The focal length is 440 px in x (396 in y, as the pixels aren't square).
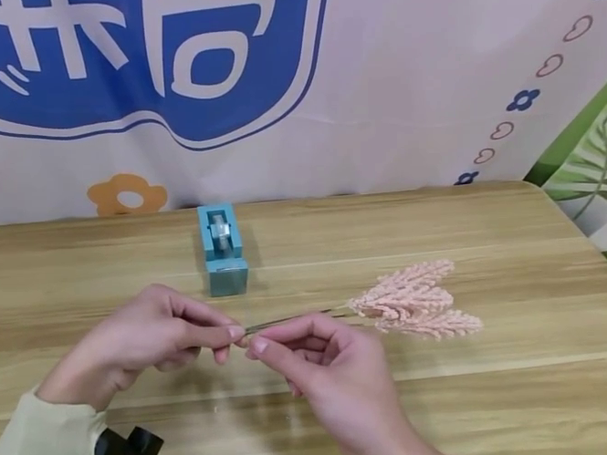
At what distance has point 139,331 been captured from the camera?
0.30 meters

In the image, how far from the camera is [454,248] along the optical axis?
617 mm

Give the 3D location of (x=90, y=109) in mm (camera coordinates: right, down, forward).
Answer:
(-223, -140, 440)

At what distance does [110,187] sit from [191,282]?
175 mm

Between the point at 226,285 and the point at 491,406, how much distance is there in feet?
0.95

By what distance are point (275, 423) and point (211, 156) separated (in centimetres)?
34.6

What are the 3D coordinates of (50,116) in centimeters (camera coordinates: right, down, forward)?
(-26.5, -13.3, 43.1)

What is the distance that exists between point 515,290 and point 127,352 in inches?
18.24

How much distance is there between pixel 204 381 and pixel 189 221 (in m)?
0.25

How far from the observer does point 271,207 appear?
625 millimetres

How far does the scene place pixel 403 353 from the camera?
481 millimetres

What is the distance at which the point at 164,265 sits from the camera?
51.9 centimetres

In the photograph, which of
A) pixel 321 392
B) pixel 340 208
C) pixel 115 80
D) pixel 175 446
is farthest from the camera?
pixel 340 208

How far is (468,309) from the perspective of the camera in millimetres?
541

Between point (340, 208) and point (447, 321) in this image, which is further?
point (340, 208)

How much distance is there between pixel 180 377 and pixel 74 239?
0.26m

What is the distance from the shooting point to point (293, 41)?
1.520 ft

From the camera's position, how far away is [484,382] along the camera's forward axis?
1.560 ft

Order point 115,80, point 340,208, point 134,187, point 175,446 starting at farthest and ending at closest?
point 340,208 > point 134,187 > point 115,80 > point 175,446

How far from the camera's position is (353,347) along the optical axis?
1.096 ft

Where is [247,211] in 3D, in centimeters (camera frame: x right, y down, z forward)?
(-7.8, -2.5, 61.1)

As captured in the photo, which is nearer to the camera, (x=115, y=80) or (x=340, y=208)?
(x=115, y=80)

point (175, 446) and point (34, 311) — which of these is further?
point (34, 311)
